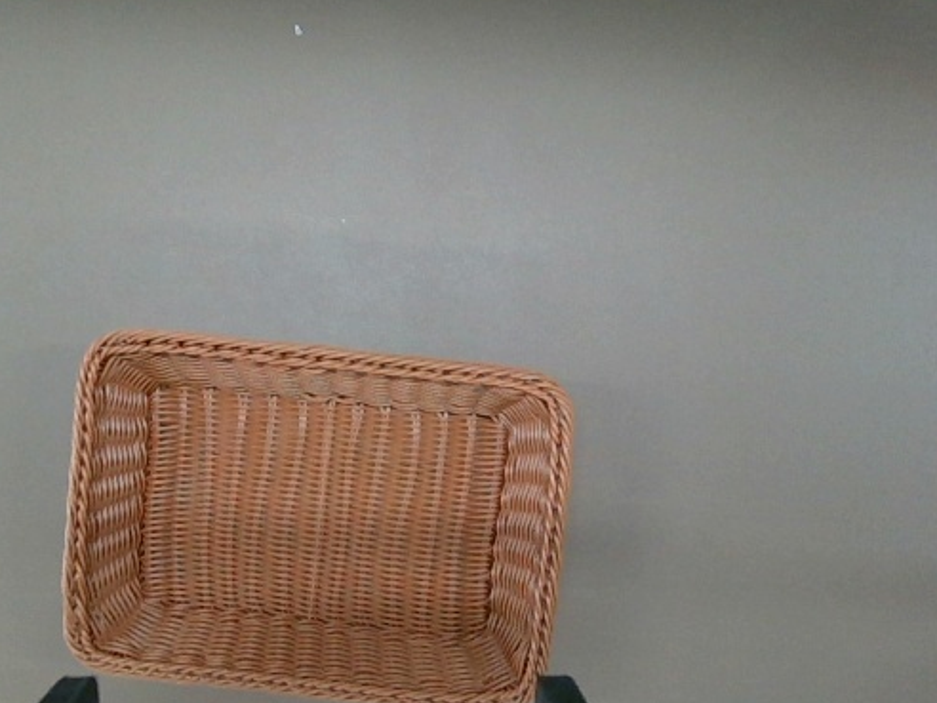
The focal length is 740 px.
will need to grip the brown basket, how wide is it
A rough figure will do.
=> Approximately 0.24 metres.
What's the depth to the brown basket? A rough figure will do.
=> Approximately 0.49 metres.
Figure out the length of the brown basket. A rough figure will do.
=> Approximately 0.33 metres.
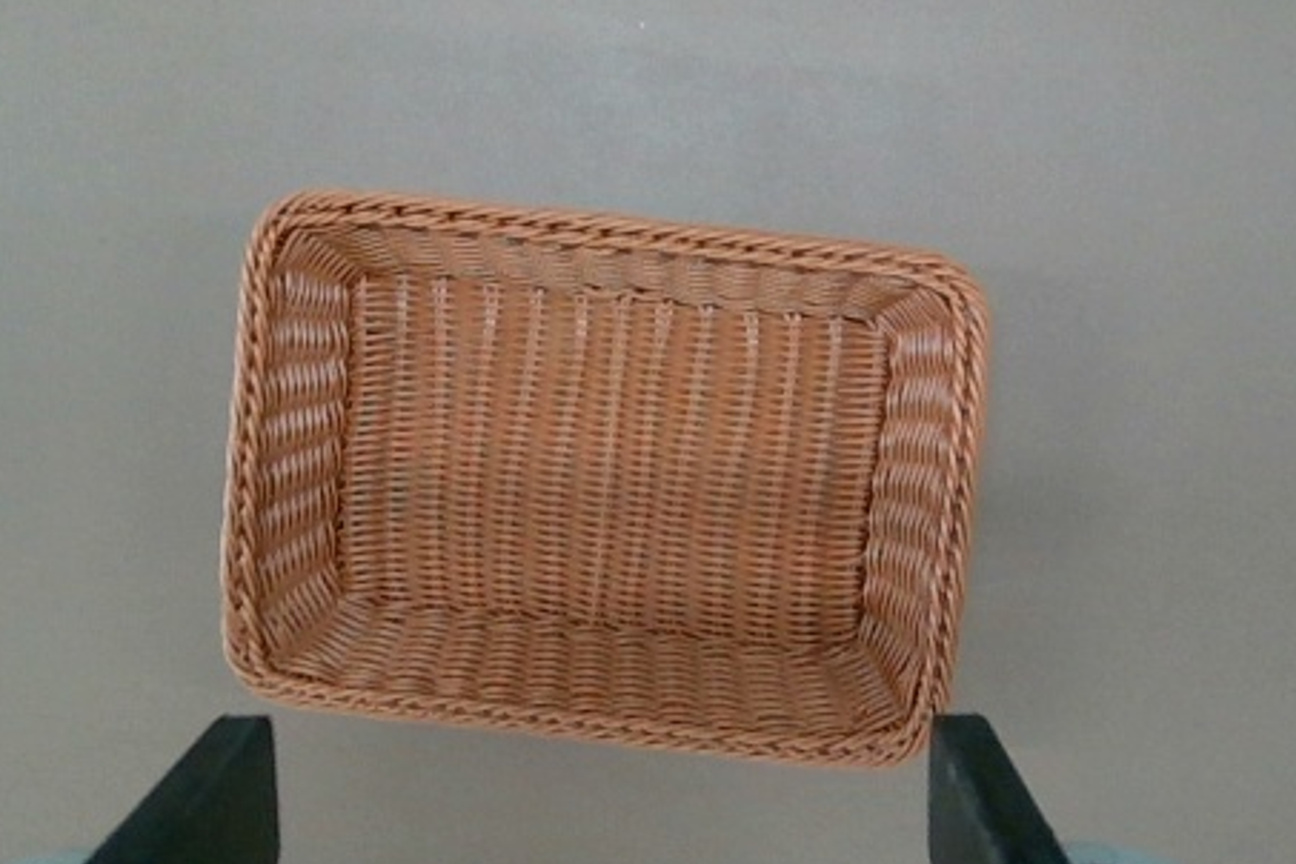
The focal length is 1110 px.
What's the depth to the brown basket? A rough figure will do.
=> Approximately 0.48 metres.
